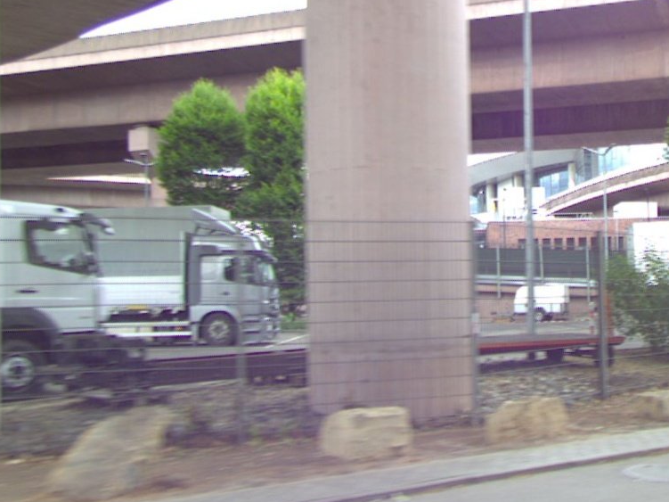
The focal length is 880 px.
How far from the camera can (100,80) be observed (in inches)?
2182

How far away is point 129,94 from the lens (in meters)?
55.4

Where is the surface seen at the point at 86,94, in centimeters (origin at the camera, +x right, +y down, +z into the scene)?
(-1508, -929, 5699)

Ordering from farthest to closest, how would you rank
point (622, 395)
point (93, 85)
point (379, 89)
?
point (93, 85), point (622, 395), point (379, 89)

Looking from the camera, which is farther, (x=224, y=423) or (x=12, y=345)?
(x=12, y=345)

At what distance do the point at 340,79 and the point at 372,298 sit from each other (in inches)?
94.6

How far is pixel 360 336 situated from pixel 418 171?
1.89m

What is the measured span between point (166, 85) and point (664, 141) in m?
43.3

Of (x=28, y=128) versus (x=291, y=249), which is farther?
(x=28, y=128)

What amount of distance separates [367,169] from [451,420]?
2805mm

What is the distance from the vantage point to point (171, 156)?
1611 inches

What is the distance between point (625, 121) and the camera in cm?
5433

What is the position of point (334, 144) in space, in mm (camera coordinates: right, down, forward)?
(28, -1153, 10062)

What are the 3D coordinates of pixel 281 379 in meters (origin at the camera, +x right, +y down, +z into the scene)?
(-0.70, 1.74, 12.60)

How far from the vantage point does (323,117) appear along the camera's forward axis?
10210mm

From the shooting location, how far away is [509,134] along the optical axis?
191 feet

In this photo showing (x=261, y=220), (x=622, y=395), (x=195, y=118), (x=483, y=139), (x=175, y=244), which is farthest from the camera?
(x=483, y=139)

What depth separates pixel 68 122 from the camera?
189ft

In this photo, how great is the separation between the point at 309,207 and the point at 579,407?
3.92 meters

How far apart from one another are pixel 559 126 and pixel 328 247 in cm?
4919

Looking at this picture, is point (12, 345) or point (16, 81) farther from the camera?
point (16, 81)

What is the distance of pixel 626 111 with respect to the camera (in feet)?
178

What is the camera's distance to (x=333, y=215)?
1007 centimetres
